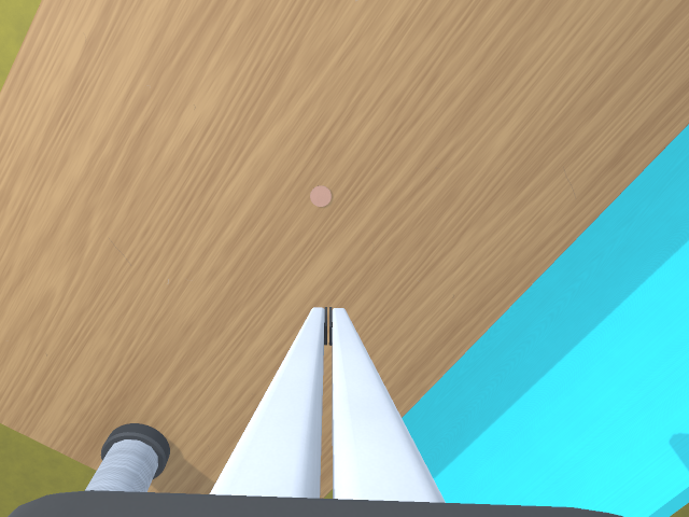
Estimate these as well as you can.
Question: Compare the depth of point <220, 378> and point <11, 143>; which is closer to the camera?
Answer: point <11, 143>

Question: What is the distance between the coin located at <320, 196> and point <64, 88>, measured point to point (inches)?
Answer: 11.5 inches

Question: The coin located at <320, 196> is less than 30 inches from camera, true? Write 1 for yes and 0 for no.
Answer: 1

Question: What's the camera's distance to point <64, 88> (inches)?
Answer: 15.8 inches

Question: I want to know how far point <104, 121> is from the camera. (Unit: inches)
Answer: 16.4 inches

